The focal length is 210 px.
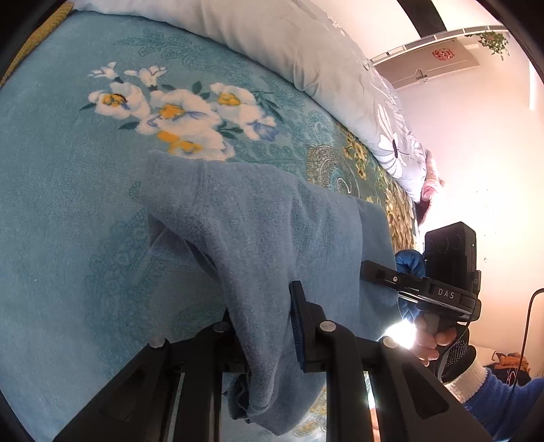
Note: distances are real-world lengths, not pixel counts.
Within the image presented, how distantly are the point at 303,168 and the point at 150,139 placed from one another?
0.644 feet

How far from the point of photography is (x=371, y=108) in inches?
15.19

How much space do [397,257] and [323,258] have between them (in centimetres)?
39.8

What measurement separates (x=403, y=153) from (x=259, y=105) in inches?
19.95

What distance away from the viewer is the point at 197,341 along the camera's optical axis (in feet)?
0.228

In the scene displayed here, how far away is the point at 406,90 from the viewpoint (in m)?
1.899

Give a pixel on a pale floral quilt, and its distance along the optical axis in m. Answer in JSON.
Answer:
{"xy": [306, 57], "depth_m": 0.258}

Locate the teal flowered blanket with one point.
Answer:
(85, 204)

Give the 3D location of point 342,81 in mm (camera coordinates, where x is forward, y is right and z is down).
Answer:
(320, 144, -306)

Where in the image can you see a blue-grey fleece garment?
(258, 230)

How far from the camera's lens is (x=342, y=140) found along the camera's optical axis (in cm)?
37.0

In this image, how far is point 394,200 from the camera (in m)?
0.536

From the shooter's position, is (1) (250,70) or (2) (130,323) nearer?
(2) (130,323)

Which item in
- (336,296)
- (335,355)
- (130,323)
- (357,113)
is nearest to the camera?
(335,355)

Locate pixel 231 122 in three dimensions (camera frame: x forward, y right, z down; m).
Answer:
(0.211, -0.044, -0.126)

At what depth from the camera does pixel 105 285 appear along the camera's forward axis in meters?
0.116

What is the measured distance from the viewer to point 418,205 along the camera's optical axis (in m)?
0.726

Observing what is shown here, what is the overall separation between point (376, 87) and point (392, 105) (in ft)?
0.359

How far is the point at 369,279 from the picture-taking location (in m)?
0.192

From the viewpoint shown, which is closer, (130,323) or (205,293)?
(130,323)
